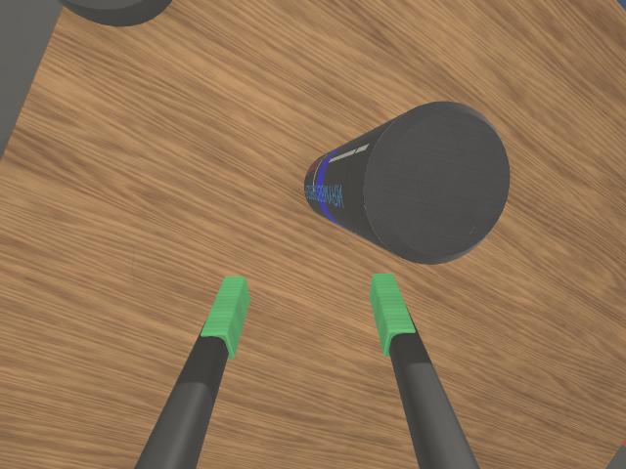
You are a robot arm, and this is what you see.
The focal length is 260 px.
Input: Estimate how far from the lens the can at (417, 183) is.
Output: 3.2 inches
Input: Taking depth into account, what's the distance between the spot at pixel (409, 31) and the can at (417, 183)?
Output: 7.5 inches
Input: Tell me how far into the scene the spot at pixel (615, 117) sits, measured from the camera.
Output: 9.8 inches
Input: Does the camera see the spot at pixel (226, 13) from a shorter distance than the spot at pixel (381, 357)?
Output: Yes
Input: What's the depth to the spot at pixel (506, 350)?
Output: 10.9 inches
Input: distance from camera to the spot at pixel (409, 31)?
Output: 7.9 inches
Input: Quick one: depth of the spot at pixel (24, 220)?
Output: 7.0 inches
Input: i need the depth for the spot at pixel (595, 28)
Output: 9.0 inches
